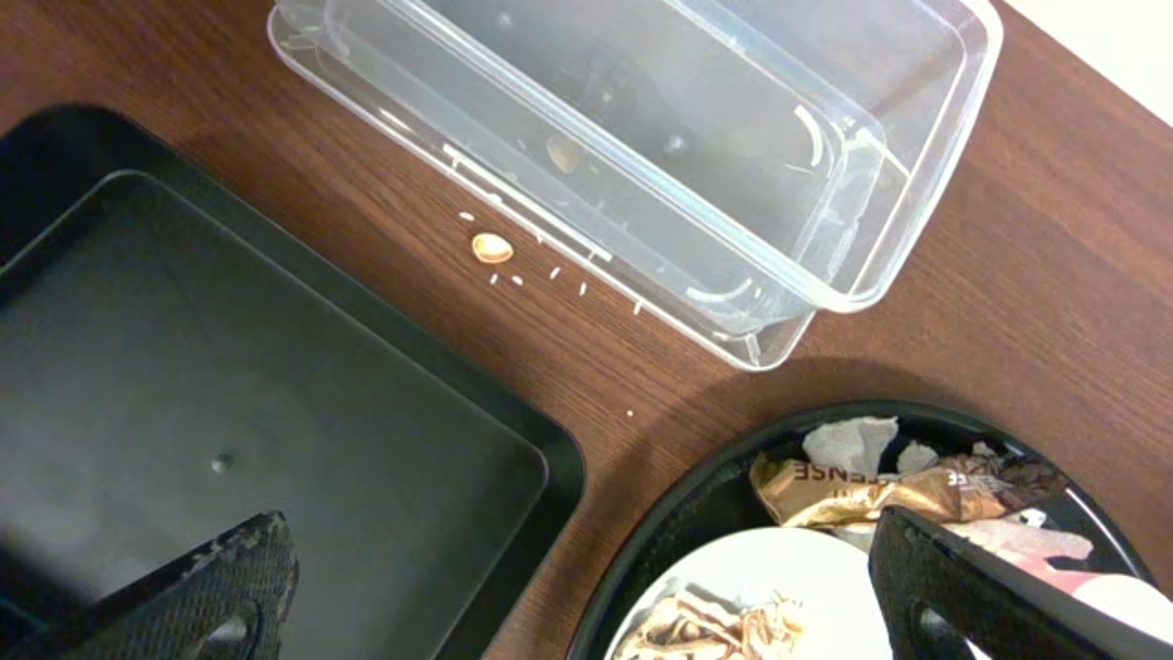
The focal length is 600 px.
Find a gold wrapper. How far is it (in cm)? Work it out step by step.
Pixel: (975, 486)
Edge pixels: (755, 491), (1054, 493)
Span in pixels = sqrt((1054 - 755)^2 + (493 - 491)^2) = 299 px
Physical span: about 15.2 cm
Distance = focal length * physical span / span in pixels = 600 * 15.2 / 299 = 30.5 cm
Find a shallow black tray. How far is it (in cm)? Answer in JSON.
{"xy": [710, 506], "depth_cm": 29.9}
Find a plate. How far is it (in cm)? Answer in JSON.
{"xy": [767, 561], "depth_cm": 28.3}
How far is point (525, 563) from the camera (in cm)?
26.9
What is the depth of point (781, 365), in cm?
33.1
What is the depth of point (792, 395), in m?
0.328
